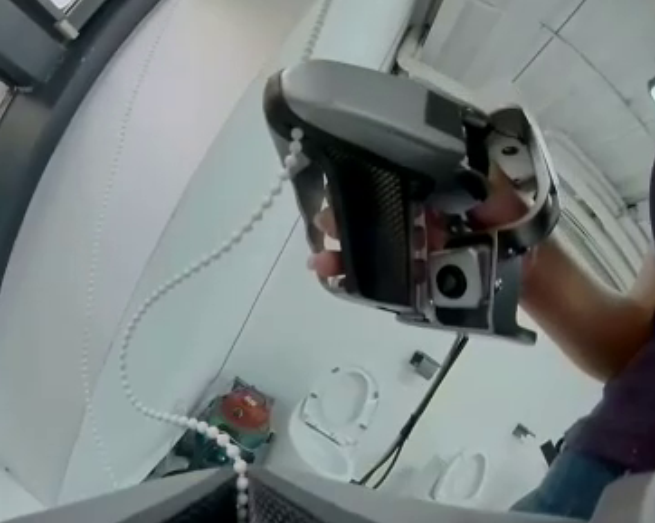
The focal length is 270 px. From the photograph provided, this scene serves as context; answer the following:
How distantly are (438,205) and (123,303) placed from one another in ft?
0.94

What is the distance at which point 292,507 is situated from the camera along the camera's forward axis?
2.33 inches

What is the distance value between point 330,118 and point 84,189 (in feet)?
1.06

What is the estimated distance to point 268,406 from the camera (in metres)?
1.40

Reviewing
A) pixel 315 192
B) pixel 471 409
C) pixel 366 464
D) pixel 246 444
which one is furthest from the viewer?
pixel 471 409

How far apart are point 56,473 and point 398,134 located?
508 millimetres

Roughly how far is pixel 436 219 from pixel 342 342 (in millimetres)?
1583

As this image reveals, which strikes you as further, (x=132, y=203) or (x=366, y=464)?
(x=366, y=464)

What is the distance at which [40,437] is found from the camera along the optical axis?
0.596ft

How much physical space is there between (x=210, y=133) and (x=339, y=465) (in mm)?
1600

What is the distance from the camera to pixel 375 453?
4.979ft

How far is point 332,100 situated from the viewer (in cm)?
9.3

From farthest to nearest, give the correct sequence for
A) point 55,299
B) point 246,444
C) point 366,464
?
point 366,464 > point 246,444 > point 55,299

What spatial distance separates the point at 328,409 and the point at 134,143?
4.863 feet

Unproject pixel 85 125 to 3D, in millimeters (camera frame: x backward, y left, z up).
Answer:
(-263, 288, 202)

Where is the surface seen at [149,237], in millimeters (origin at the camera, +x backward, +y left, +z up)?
(-246, 179, 33)

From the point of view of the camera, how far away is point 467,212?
0.15 metres

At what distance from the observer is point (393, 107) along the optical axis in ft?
0.33

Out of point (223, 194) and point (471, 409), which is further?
point (471, 409)

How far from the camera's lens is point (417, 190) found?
145 millimetres

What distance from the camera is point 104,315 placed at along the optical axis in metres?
0.23

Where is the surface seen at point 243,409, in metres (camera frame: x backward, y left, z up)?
(-1.104, 0.369, -0.690)

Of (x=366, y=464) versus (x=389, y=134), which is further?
(x=366, y=464)
